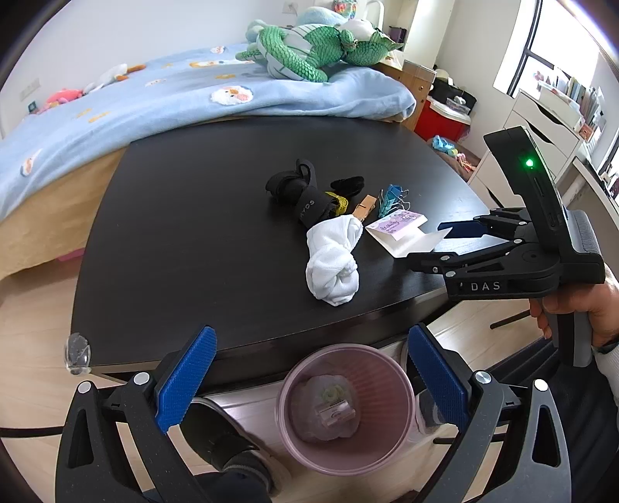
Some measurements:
**Is it the spot at pixel <359, 310> or the pink trash bin @ <346, 406> that's closer to the camera? Answer in JSON.**
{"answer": "spot at pixel <359, 310>"}

**Is it the bed @ <155, 105> or the spot at pixel <232, 409> that's closer to the camera? Answer in JSON.**
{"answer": "bed @ <155, 105>"}

**Is it the spot at pixel <382, 165> or the spot at pixel <406, 295> that's closer to the camera? Answer in JSON.**
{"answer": "spot at pixel <406, 295>"}

**Is it the spot at pixel <310, 214> or the spot at pixel <457, 200> that's closer to the camera? Answer in JSON.**
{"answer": "spot at pixel <310, 214>"}

**From the camera, how far is the spot at pixel <129, 220>? Measure in centimetres. Roughly is fine. Answer in JSON.**
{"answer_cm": 21}

**Straight-line distance, the bed @ <155, 105> to the spot at pixel <406, 295>? Measure in centimetres. Roughly is fine. Answer in JSON.**
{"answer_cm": 53}

